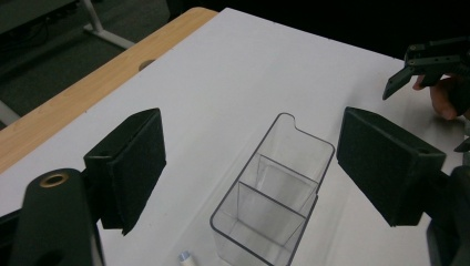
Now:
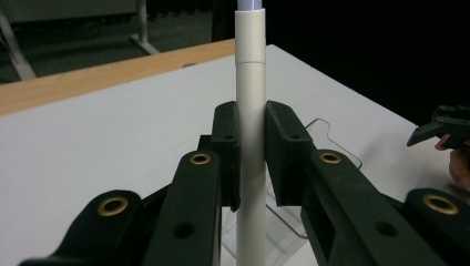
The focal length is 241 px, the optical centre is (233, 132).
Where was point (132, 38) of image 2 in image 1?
[86, 29]
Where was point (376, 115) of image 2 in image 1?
[351, 60]
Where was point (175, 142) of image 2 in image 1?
hidden
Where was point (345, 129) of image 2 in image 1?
[321, 87]
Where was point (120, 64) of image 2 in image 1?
[73, 88]
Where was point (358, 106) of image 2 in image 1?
[331, 55]
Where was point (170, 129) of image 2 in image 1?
hidden
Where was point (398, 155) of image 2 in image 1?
[379, 100]
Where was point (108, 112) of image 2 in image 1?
[76, 152]
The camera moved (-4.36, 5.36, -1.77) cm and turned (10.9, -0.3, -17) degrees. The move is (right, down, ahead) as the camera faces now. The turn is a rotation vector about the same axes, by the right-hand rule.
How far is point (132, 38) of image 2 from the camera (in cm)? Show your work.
In image 1: (86, 29)
Lens distortion: small
Corrected for the turn = (86, 29) rotated by (-10.9, 0.3, 17) degrees = (126, 45)
Disparity in y = 45 - 38 = 7 px, too small to triangulate
Depth ≈ 179.5 cm
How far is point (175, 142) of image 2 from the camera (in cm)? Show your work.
In image 1: hidden, so can't triangulate
Depth ≈ 32.9 cm
